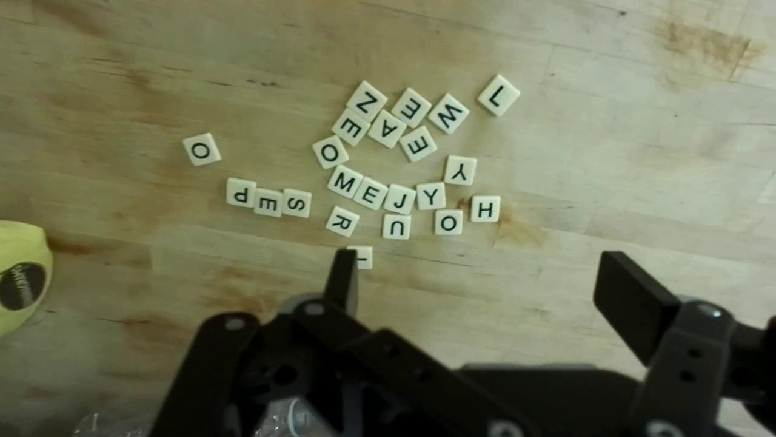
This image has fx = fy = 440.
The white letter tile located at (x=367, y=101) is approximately 1.8 centimetres in width.
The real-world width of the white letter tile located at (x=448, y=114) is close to 1.9 centimetres.
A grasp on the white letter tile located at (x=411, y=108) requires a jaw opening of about 1.9 centimetres.
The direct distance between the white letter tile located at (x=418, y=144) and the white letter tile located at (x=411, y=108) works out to 2.3 centimetres.
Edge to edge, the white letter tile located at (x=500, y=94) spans 1.8 centimetres.
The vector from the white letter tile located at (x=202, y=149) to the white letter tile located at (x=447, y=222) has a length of 17.0 centimetres.
